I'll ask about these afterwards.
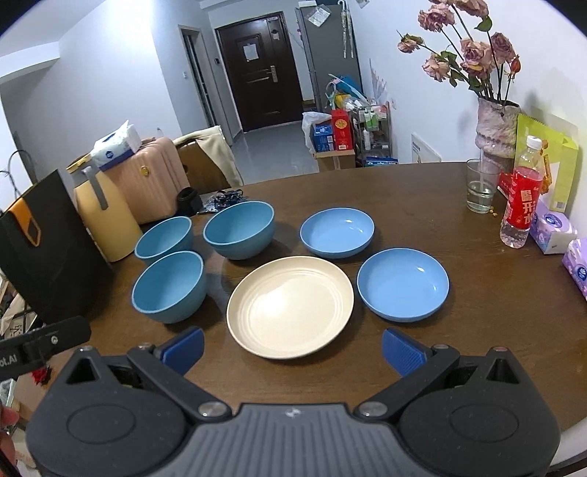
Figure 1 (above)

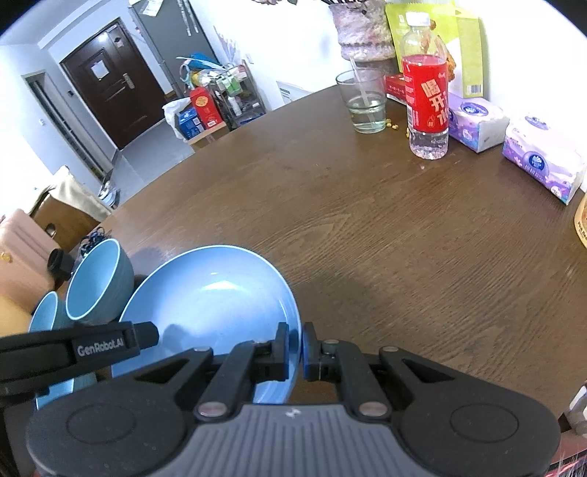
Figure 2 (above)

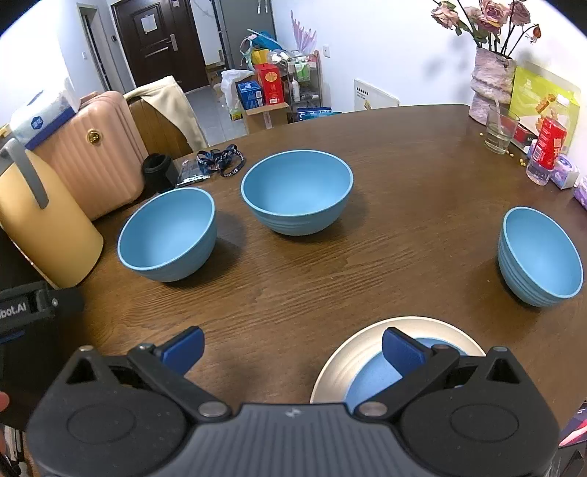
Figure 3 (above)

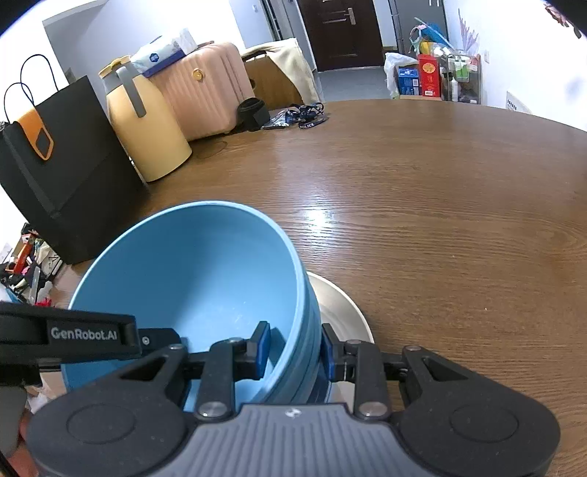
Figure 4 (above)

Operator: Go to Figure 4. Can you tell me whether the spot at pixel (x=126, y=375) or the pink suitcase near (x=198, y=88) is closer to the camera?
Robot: spot at pixel (x=126, y=375)
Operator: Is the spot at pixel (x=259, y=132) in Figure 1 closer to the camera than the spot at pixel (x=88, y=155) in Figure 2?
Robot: No.
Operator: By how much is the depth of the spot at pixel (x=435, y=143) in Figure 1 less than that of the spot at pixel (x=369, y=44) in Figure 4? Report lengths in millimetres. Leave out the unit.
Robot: 2086
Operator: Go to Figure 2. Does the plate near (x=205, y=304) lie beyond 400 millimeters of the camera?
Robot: No.
